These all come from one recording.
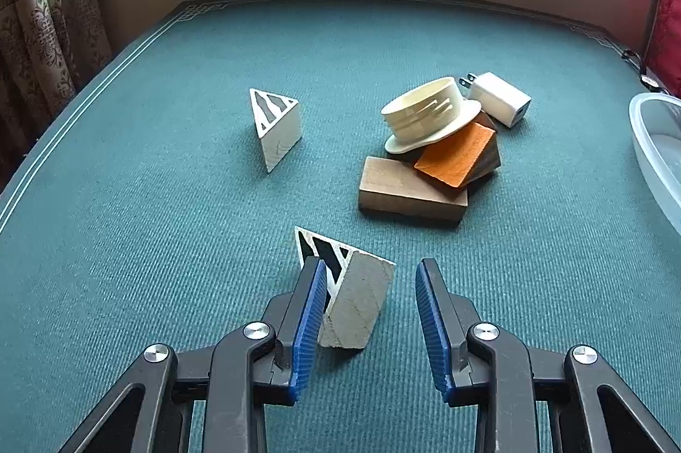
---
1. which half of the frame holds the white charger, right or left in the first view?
Right.
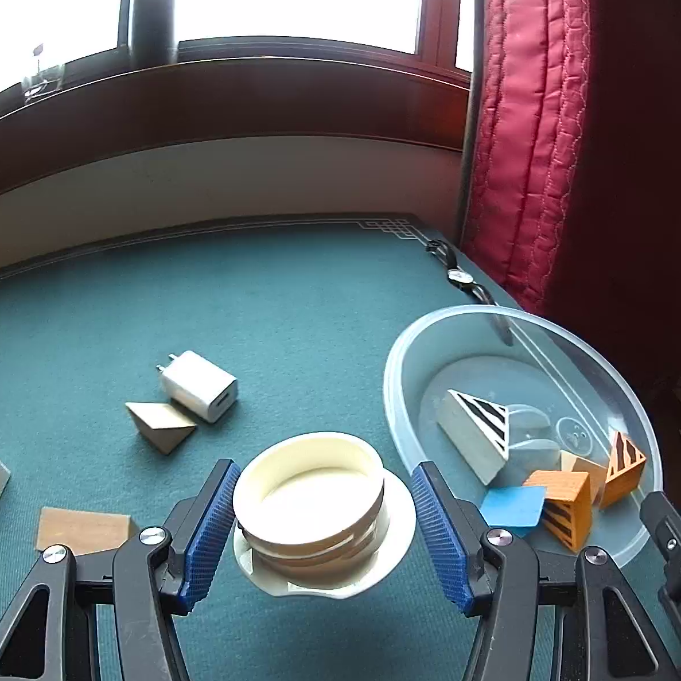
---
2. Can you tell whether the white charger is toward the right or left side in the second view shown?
Left.
